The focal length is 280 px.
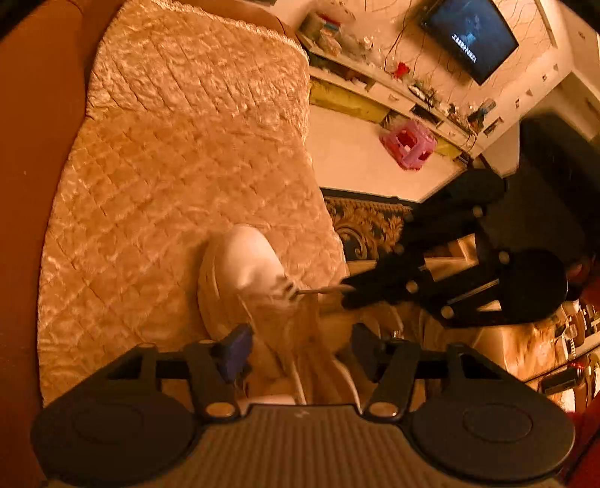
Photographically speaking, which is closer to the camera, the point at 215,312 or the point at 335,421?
the point at 335,421

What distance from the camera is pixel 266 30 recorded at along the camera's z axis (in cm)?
50.6

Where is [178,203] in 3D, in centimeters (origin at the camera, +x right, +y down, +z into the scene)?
(-18.7, -8.6, 38.3)

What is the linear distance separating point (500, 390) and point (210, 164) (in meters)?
0.492

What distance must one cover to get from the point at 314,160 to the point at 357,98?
0.758m

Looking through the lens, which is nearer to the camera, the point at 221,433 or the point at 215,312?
the point at 221,433

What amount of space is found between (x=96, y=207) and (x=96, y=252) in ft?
0.244

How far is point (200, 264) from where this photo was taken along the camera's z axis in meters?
0.357

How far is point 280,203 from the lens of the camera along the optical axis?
47.9 centimetres

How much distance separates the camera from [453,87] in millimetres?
1944

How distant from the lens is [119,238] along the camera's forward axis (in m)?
0.315

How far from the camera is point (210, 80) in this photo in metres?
0.470

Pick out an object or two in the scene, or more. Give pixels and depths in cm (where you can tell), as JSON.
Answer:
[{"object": "lace", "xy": [314, 294]}, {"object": "white shoe", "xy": [240, 270], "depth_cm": 31.3}]

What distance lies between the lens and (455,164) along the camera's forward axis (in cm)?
257.3

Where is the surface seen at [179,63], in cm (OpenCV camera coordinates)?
(-25.0, -39.8, 41.7)

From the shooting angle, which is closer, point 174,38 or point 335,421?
point 335,421

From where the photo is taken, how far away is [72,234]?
0.919ft

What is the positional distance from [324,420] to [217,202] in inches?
16.05
